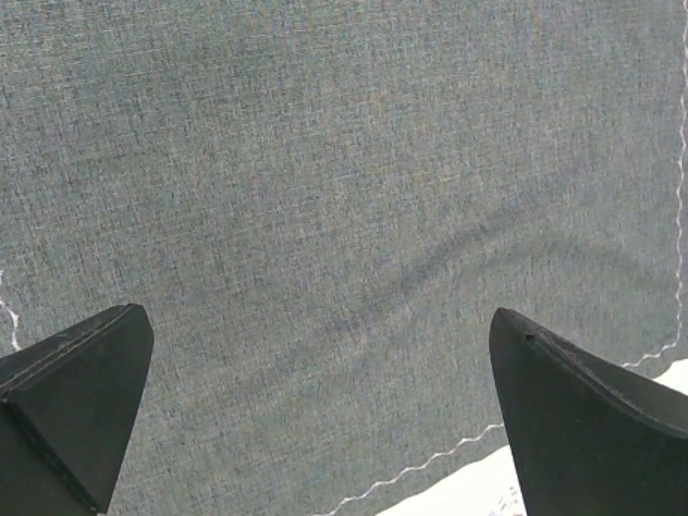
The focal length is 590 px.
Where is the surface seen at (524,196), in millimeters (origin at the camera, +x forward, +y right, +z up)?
(379, 116, 40)

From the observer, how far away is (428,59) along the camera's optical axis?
0.33 m

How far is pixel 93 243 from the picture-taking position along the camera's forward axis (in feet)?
0.89

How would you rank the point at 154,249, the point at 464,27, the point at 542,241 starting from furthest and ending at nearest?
the point at 542,241
the point at 464,27
the point at 154,249

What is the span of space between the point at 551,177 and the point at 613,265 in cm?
9.6

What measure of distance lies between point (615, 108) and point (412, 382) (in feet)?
0.76

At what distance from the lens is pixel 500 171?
36.7 cm

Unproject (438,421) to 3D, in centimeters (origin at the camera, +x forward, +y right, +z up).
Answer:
(38.9, 6.3, -10.8)

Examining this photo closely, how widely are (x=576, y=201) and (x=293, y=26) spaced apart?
0.23 m

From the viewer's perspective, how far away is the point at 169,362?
0.983 feet

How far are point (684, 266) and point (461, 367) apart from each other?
22.1 cm

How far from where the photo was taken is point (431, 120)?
1.107 feet

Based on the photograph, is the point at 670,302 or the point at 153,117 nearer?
the point at 153,117

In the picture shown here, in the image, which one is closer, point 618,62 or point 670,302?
point 618,62

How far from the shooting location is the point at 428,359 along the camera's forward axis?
373 mm

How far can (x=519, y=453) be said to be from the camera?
12.7 centimetres

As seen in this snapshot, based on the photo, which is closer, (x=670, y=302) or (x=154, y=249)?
(x=154, y=249)

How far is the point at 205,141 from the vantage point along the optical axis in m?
0.28

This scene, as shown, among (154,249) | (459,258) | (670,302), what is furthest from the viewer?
(670,302)

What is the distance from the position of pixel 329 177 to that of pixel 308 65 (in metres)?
0.06

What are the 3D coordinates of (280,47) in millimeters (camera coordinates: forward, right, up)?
(290, -32, 105)

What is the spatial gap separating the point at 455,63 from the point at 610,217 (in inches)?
6.81

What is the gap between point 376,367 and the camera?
35.6cm
